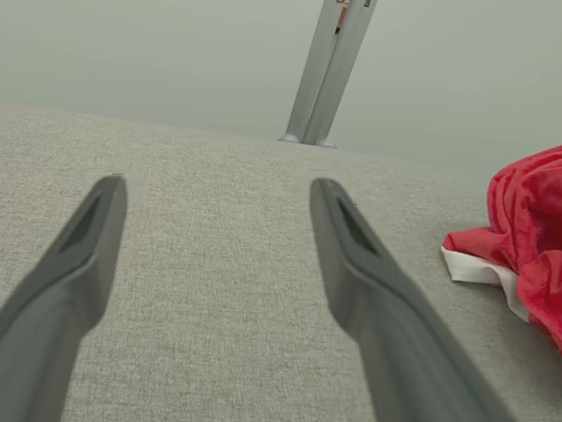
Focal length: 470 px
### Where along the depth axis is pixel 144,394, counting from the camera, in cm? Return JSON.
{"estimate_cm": 20.4}

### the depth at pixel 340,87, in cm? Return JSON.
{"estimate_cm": 75.6}

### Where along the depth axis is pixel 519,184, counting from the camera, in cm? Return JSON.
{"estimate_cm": 31.3}

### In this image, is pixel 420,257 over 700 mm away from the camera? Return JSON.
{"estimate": false}

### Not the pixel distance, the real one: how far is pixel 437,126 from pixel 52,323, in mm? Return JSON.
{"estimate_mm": 832}

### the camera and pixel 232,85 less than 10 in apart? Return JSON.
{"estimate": false}

